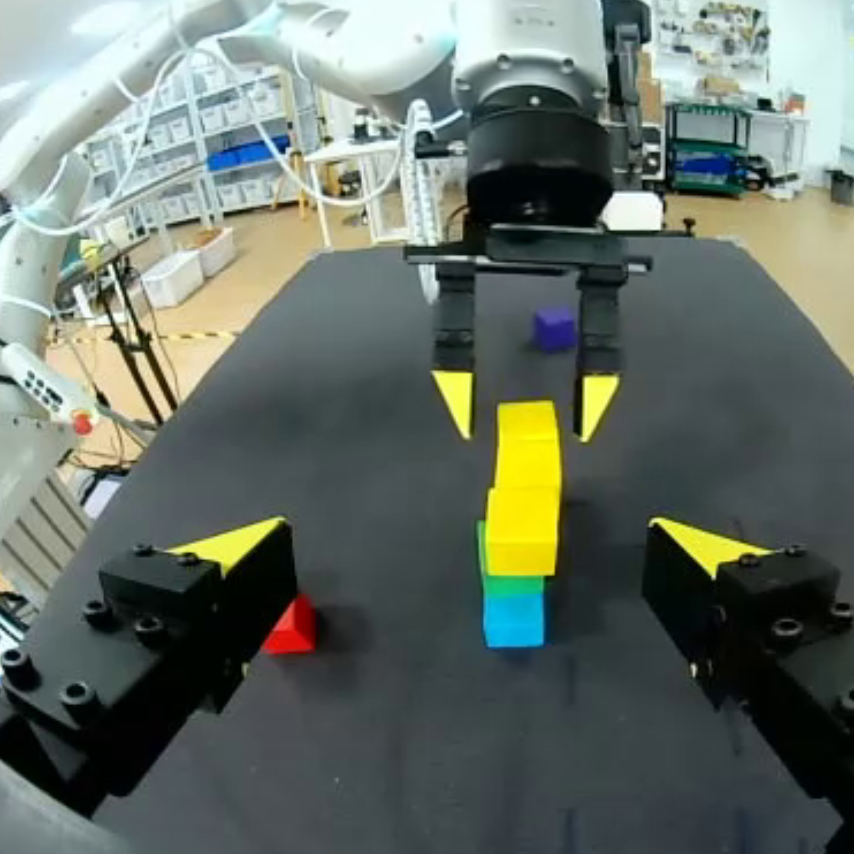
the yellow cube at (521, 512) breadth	3.0 cm
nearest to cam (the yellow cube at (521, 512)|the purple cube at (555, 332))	the yellow cube
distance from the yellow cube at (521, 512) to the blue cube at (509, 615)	6.6 cm
